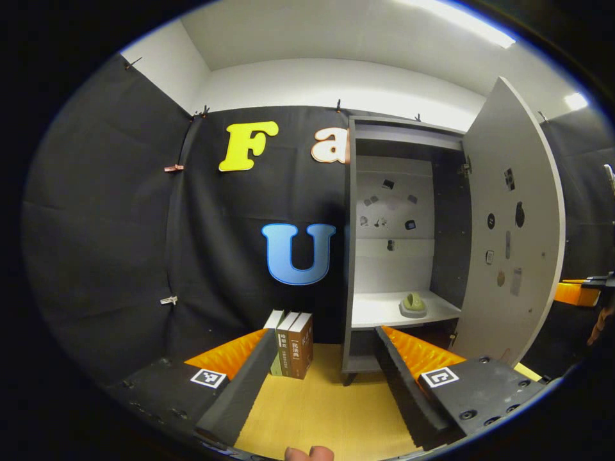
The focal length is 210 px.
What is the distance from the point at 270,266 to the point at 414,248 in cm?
62.3

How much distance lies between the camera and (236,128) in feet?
3.065

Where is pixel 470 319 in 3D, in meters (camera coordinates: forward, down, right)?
(0.384, 0.283, 0.448)

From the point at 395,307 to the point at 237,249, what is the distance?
27.82 inches

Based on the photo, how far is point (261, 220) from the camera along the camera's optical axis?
0.908m

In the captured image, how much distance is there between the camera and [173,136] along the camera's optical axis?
0.777 m

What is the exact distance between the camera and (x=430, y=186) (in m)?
0.752

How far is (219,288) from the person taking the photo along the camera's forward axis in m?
0.864

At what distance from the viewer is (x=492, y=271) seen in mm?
342

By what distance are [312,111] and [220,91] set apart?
70.9cm

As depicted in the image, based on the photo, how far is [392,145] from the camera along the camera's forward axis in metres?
0.571

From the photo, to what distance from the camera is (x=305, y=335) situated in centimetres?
60.9

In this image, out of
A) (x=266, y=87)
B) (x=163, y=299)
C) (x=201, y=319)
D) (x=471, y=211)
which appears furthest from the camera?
(x=266, y=87)

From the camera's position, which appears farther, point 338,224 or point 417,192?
point 338,224

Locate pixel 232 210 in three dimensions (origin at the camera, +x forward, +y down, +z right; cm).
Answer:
(90.3, -10.6, -34.7)

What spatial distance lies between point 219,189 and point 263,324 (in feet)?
2.502

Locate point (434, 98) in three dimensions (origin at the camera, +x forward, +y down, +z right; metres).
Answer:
(0.967, -1.100, 0.889)

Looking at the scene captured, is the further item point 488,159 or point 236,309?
point 236,309

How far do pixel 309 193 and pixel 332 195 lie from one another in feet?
0.353

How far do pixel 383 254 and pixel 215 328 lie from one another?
0.904m

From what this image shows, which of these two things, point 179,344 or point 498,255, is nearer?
point 498,255

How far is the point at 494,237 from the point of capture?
34.8cm

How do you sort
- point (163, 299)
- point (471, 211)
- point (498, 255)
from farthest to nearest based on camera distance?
point (163, 299) > point (471, 211) > point (498, 255)
